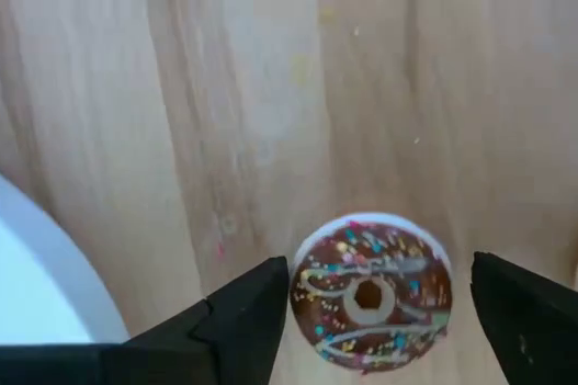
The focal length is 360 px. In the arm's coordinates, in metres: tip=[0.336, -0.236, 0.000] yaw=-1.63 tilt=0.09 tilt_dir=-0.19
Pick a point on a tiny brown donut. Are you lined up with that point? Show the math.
Tiny brown donut: at (370, 295)
Going straight down, the gripper lands at: (376, 262)
Gap right in the picture: about -0.003 m
Gap up in the picture: about -0.003 m
Picture right, in the arm's axes = (cos(yaw), sin(yaw)) = (cos(-1.63), sin(-1.63)) = (-0.059, -0.998)
Picture up, in the arm's axes = (-sin(yaw), cos(yaw)) = (0.998, -0.059)
Move = gap right * picture right + gap up * picture up = -0.003 * (-0.059, -0.998) + (-0.003) * (0.998, -0.059) = (-0.003, 0.003) m
Goal = tip + move = (0.336, -0.236) + (-0.003, 0.003) = (0.333, -0.233) m
Distance to move = sqrt((-0.003)^2 + 0.003^2) = 0.004 m
Lined up (within 0.02 m)? 0.004 < 0.02, so yes
